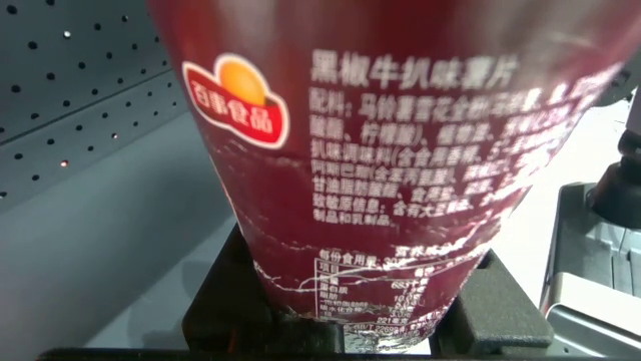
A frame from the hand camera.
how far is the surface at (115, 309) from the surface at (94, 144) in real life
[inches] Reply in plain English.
The actual distance between the surface at (94, 144) and the surface at (115, 309) is close to 7.0 inches.
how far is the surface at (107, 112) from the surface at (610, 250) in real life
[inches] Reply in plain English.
The actual distance between the surface at (610, 250) and the surface at (107, 112) is close to 24.4 inches.
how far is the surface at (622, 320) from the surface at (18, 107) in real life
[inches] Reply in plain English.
The actual distance between the surface at (18, 107) and the surface at (622, 320) is close to 24.3 inches.
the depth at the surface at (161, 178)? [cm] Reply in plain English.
The range from the camera to the surface at (161, 178) is 30.9 centimetres.
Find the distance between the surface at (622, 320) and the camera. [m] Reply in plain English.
In camera coordinates, the surface at (622, 320) has a depth of 0.361 metres.
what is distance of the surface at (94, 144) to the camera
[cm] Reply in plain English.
The camera is separated from the surface at (94, 144) by 31.8 centimetres.
